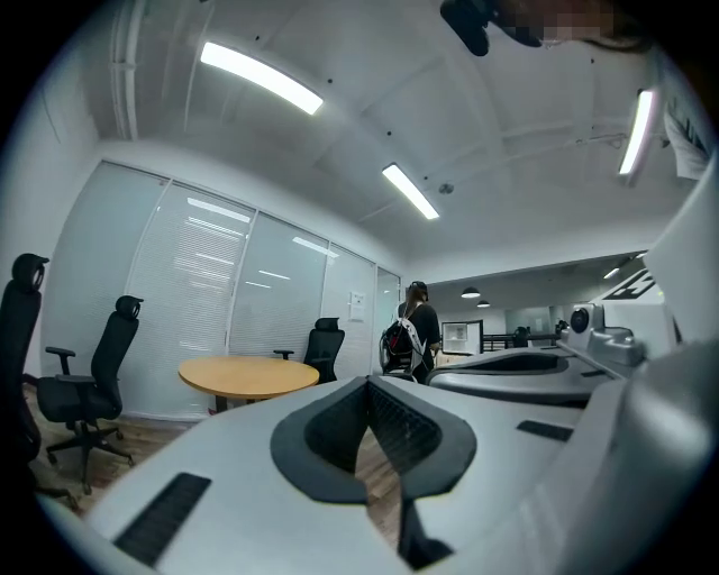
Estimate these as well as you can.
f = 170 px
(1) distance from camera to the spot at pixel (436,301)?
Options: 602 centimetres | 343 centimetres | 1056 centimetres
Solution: 602 centimetres
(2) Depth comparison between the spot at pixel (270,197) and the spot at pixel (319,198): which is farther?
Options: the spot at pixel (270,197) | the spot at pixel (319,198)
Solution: the spot at pixel (319,198)
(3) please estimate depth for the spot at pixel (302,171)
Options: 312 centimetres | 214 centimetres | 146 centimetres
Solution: 214 centimetres
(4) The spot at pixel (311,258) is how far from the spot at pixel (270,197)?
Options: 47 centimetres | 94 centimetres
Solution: 94 centimetres
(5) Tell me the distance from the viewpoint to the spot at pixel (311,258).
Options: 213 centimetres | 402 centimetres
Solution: 213 centimetres
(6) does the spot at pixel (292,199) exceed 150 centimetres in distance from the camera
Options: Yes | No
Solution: Yes
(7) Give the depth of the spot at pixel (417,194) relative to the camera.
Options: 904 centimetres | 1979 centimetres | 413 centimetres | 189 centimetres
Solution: 189 centimetres
